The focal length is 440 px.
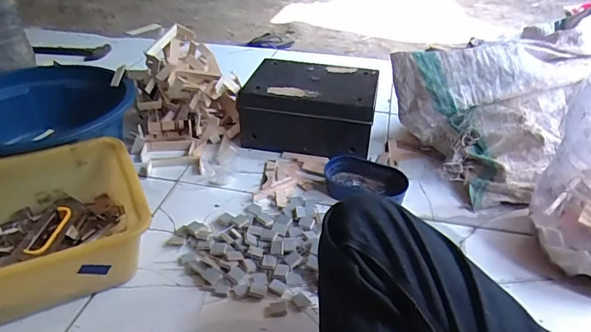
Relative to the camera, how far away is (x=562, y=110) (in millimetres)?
896

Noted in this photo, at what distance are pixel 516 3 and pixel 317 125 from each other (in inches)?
76.47

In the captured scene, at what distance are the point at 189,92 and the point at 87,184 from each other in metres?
0.276

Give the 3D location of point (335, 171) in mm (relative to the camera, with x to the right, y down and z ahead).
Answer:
(78, 11, 860)

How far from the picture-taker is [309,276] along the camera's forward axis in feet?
2.200

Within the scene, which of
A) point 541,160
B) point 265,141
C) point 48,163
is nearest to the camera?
point 48,163

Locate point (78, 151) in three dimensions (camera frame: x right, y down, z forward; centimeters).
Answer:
(-36.5, -2.4, 74.7)

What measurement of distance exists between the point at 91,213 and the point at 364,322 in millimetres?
520

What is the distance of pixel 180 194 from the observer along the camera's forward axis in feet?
2.742

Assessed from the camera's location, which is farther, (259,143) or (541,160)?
(259,143)

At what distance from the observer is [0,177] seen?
0.711 m

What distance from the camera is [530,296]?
0.660 metres

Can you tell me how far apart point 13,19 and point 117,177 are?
0.658m

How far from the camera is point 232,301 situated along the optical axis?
0.636 metres

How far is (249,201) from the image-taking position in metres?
0.828

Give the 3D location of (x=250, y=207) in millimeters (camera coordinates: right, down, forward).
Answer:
(-81, 76, 798)

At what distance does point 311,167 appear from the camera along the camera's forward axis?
0.892 metres

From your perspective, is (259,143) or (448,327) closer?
(448,327)

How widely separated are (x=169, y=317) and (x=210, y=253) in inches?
4.68

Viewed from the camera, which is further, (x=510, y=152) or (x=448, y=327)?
(x=510, y=152)

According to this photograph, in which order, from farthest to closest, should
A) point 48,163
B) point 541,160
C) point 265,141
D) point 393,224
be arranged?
point 265,141, point 541,160, point 48,163, point 393,224

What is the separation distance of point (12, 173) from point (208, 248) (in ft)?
1.112

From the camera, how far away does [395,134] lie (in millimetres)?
1023
